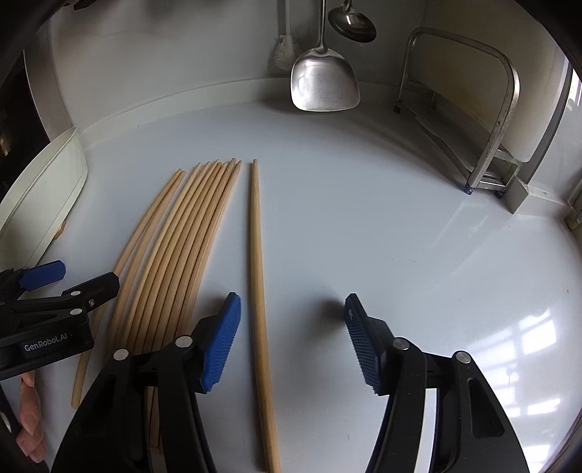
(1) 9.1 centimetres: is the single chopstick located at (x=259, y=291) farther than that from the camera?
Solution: yes
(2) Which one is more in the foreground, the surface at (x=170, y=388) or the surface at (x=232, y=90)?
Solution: surface at (x=170, y=388)
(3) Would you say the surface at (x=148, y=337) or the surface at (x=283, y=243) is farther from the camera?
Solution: surface at (x=283, y=243)
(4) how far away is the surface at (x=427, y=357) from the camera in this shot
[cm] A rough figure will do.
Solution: 7
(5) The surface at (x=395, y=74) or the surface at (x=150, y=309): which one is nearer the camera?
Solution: surface at (x=150, y=309)
